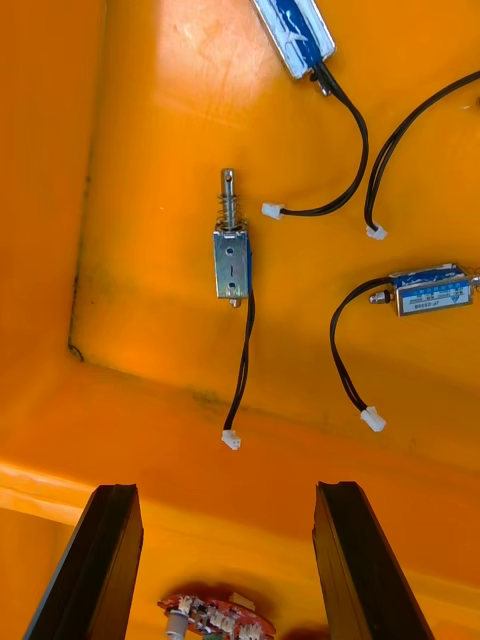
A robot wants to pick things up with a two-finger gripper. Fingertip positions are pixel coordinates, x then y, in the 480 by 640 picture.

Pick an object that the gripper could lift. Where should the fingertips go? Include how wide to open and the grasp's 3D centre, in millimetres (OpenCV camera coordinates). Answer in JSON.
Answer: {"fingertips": [[191, 231], [279, 231]], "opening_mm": 37, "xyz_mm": [2, -33, 165]}

